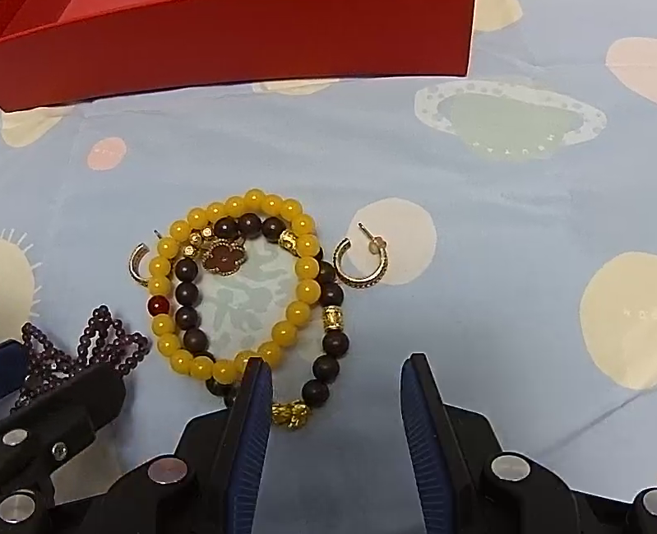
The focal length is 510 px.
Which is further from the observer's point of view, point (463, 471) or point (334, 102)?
point (334, 102)

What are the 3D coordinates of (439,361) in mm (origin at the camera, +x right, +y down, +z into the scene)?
(33, 28, 148)

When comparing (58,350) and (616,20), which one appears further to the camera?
(616,20)

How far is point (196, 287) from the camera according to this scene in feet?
0.540

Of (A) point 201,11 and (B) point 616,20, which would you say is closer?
(A) point 201,11

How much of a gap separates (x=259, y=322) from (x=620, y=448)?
12.0 cm

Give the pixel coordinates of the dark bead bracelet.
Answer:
(331, 345)

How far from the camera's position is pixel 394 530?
130 mm

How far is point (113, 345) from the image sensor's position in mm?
162

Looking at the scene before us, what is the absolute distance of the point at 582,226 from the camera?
0.512 feet

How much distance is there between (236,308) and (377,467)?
2.69 inches

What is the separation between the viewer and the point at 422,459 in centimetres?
9.7

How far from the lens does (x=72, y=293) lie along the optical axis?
0.179 m

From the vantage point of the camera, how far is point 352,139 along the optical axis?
0.603ft

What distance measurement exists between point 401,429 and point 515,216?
0.258 ft

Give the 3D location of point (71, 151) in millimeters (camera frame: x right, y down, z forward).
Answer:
(-118, -52, 208)

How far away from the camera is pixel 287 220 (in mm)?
165

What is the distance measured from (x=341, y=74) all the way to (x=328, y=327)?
10.4cm
